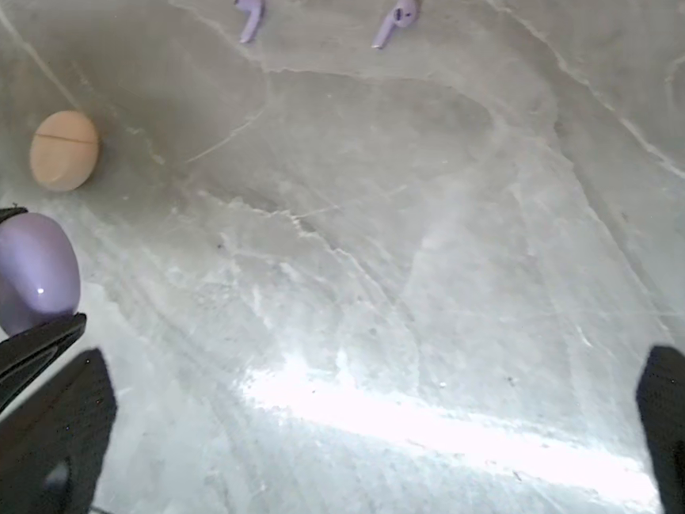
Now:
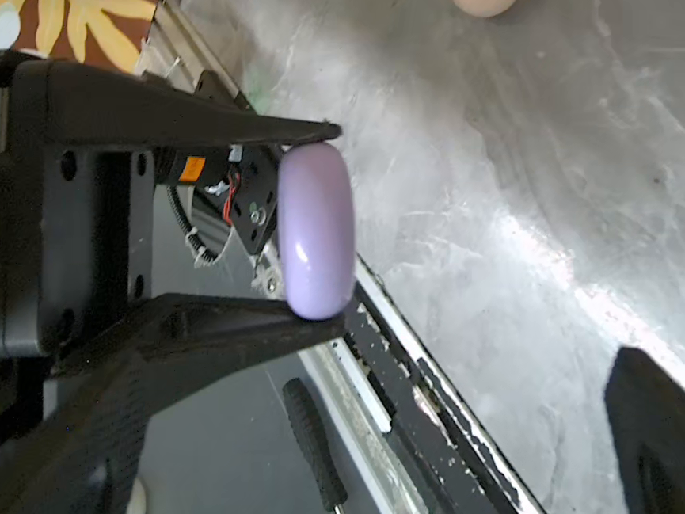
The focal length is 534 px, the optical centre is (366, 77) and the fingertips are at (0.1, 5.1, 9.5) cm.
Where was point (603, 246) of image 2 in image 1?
[205, 314]
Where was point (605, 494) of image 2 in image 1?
[267, 505]
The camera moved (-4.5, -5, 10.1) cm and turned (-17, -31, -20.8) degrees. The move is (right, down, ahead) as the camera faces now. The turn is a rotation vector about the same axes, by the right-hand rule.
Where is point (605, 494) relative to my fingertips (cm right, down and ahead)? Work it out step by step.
Same point in image 1: (267, 505)
Lens distortion: small
Without the rotation = (267, 505) rotated by (17, 31, 20.8) degrees = (453, 284)
Shift in y = 284 - 494 = -210 px
Pixels from centre = 284 - 77 = 207 px
Depth = (focal length × move down - pixels from centre × move ahead) / shift = (534 × (-5) - 207 × 10.1) / (-210) = (-2670 - 2090.7) / (-210) = -4760.7 / (-210) = 22.7 cm
Right of the camera ≈ 10.2 cm
Down from the camera ≈ 16.6 cm
Offset = (right, down, depth) - fingertips = (10.2, 16.6, 22.7) - (0.1, 5.1, 9.5) = (10.1, 11.5, 13.2) cm
If I closed now, would that point be between the fingertips? no
